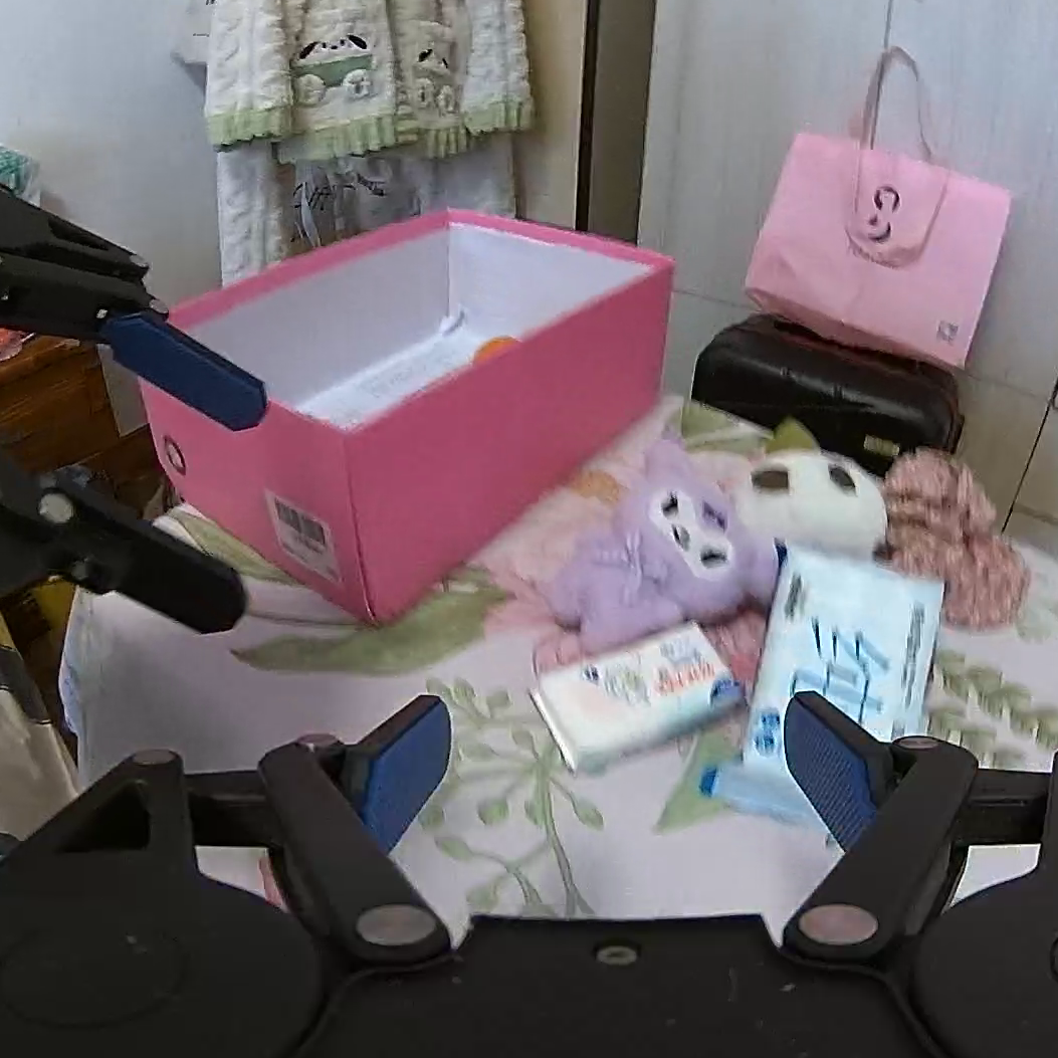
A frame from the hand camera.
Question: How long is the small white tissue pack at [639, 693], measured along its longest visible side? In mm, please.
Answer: I make the small white tissue pack at [639, 693] about 81 mm.

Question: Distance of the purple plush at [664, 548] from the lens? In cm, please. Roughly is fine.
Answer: Around 35 cm.

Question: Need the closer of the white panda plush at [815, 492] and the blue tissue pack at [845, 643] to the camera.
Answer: Closer: the blue tissue pack

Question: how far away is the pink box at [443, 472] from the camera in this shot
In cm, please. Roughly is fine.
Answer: Approximately 34 cm.

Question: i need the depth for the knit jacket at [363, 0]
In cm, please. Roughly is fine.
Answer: 85 cm, roughly.

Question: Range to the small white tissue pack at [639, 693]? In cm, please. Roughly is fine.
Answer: Maybe 30 cm.

